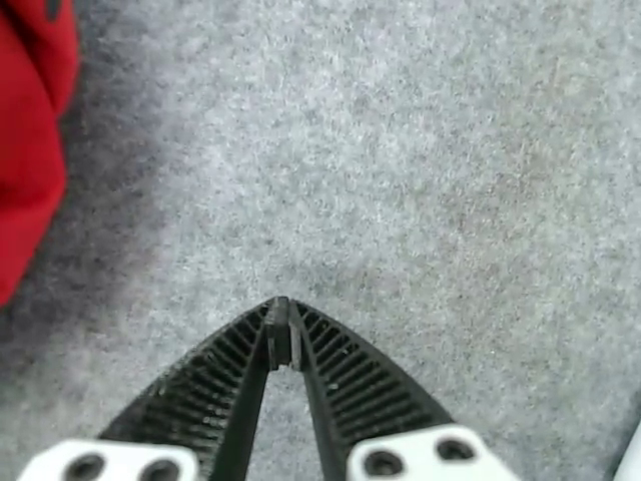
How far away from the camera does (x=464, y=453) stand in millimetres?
77

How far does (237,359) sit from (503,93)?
0.142m

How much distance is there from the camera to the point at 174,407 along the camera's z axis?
89 millimetres

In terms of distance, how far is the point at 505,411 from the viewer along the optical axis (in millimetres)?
165

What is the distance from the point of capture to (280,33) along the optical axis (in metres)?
0.169

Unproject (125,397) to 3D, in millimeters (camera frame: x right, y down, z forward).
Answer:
(-67, 53, 157)

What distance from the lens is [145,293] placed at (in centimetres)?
16.0

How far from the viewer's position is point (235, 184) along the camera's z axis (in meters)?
0.165

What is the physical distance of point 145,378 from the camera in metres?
0.158

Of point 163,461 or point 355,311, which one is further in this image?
point 355,311

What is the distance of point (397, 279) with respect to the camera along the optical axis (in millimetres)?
167

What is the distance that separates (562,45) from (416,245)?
0.327ft

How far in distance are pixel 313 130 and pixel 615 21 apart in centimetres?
13.2

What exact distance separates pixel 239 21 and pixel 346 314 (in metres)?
0.114

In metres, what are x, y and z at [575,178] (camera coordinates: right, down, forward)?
(0.099, -0.025, 0.176)

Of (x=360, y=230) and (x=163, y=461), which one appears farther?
(x=360, y=230)

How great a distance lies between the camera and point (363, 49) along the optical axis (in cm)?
17.2

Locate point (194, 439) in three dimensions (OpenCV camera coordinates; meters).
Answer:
(-0.022, 0.035, 0.081)

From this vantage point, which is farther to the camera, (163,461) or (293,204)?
(293,204)

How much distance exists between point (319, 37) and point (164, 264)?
0.333 ft

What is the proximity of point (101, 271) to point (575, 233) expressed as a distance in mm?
175
